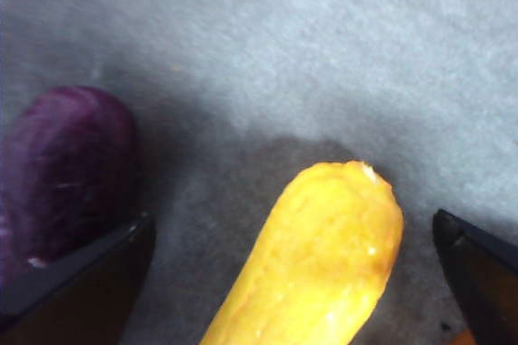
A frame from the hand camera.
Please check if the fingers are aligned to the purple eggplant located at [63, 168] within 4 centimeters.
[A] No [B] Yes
[A] No

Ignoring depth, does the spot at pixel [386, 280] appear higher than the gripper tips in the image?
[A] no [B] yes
[A] no

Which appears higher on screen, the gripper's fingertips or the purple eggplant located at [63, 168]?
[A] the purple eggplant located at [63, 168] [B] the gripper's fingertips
[A] the purple eggplant located at [63, 168]

